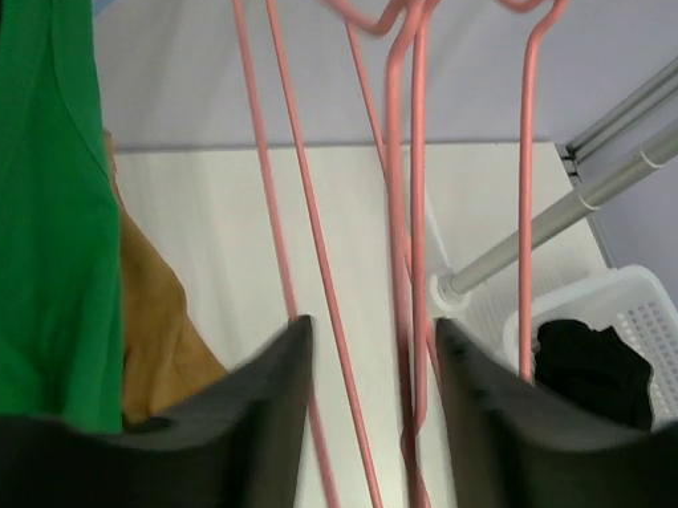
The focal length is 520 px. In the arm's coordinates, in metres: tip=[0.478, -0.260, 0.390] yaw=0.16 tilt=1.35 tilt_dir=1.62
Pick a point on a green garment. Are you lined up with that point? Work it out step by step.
Green garment: at (40, 269)
Going straight down, the gripper lands at: (206, 452)
Offset right in the picture: about -0.118 m
Offset up in the picture: about 0.060 m
Picture right, in the arm's axes = (cos(yaw), sin(yaw)) = (cos(0.16), sin(0.16)) = (0.987, 0.159)
Picture up, in the arm's axes = (-sin(yaw), cos(yaw)) = (-0.159, 0.987)
Move = offset right * picture right + offset up * picture up = -0.118 * (0.987, 0.159) + 0.060 * (-0.159, 0.987) = (-0.126, 0.040) m
Goal = tip + move = (0.478, -0.260) + (-0.126, 0.040) = (0.352, -0.220) m
Length of the move = sqrt((-0.126)^2 + 0.040^2) = 0.132 m
Lined up (within 0.02 m)? 0.132 >= 0.02, so no
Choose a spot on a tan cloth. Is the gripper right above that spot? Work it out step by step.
Tan cloth: at (169, 362)
Going straight down, the gripper lands at: (206, 452)
Offset right in the picture: about -0.045 m
Offset up in the picture: about 0.068 m
Picture right, in the arm's axes = (cos(yaw), sin(yaw)) = (cos(0.16), sin(0.16)) = (0.987, 0.159)
Picture up, in the arm's axes = (-sin(yaw), cos(yaw)) = (-0.159, 0.987)
Move = offset right * picture right + offset up * picture up = -0.045 * (0.987, 0.159) + 0.068 * (-0.159, 0.987) = (-0.055, 0.060) m
Goal = tip + move = (0.478, -0.260) + (-0.055, 0.060) = (0.423, -0.200) m
Length of the move = sqrt((-0.055)^2 + 0.060^2) = 0.081 m
Lined up (within 0.02 m)? 0.081 >= 0.02, so no
